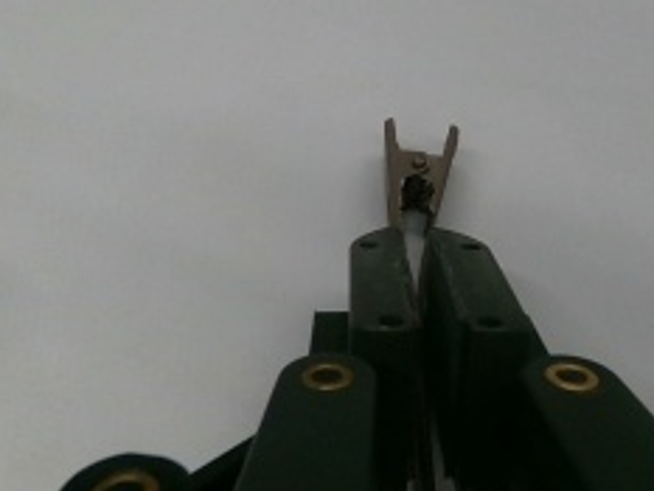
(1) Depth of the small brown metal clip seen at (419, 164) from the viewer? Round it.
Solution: Roughly 12 centimeters.
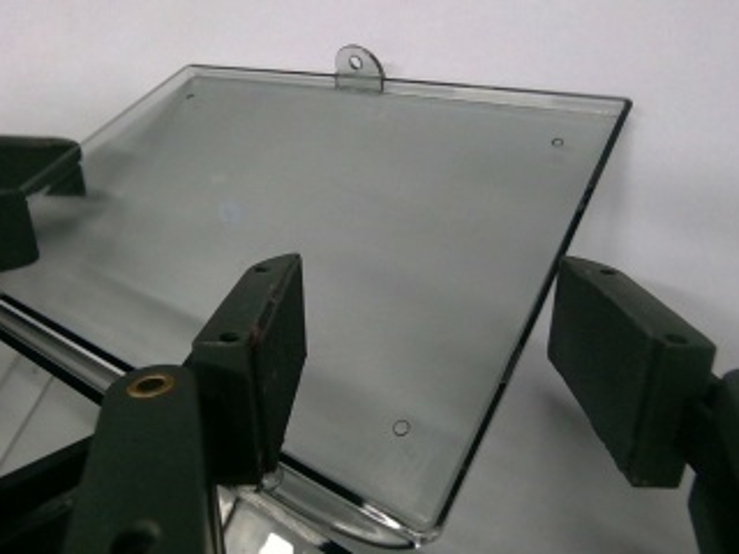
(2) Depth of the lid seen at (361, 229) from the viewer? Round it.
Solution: Roughly 16 centimeters.
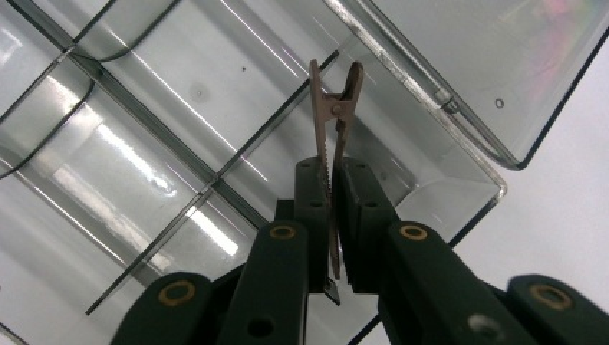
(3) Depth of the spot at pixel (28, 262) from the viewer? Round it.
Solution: Roughly 12 centimeters.
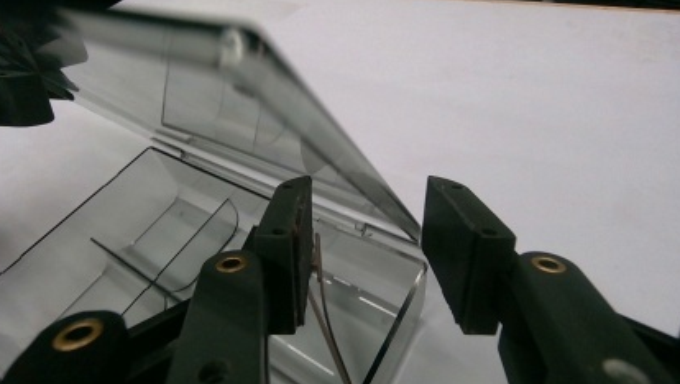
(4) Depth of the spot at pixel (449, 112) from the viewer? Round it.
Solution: Roughly 26 centimeters.
